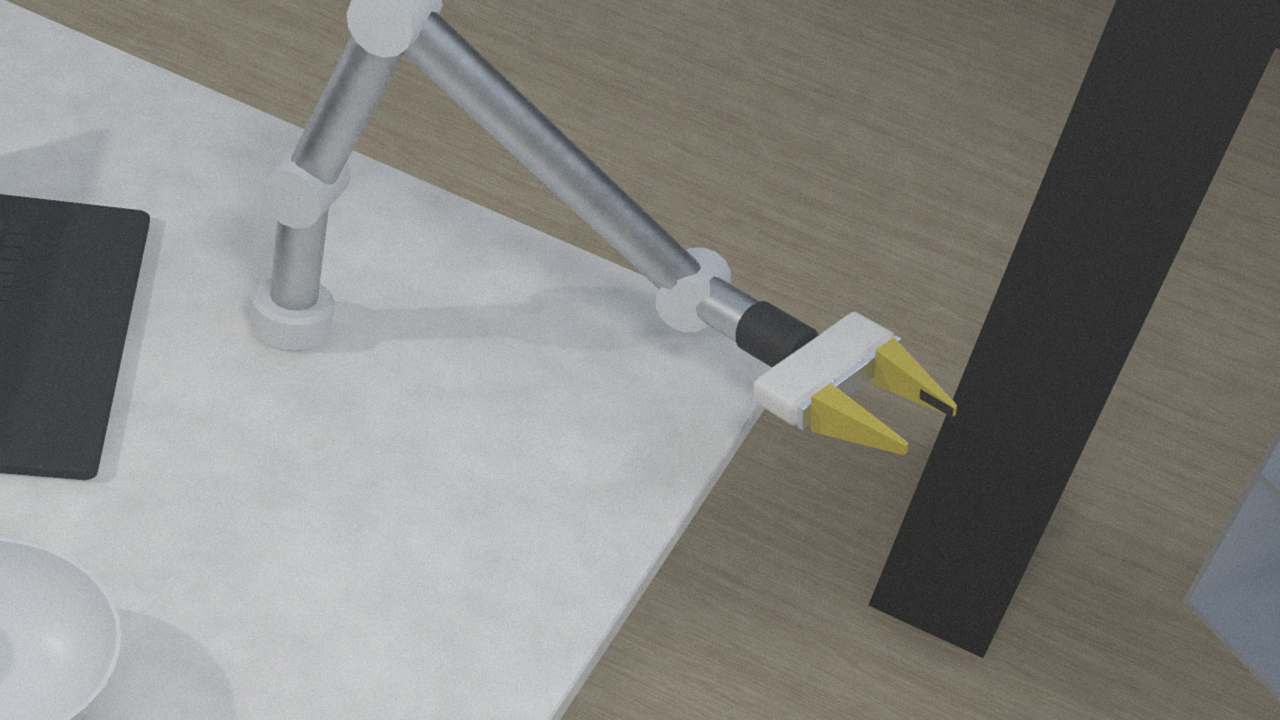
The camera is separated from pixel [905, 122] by 348 cm.
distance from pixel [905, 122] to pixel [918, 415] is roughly 92 cm
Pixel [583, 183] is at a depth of 144 cm.
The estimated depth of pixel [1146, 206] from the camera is 194 cm.
